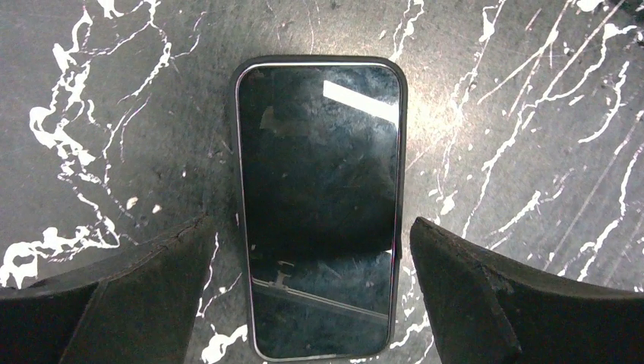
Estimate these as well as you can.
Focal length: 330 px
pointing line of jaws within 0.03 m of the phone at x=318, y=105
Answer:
no
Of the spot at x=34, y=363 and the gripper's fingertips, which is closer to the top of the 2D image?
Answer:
the gripper's fingertips
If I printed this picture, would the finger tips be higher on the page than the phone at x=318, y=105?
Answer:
no
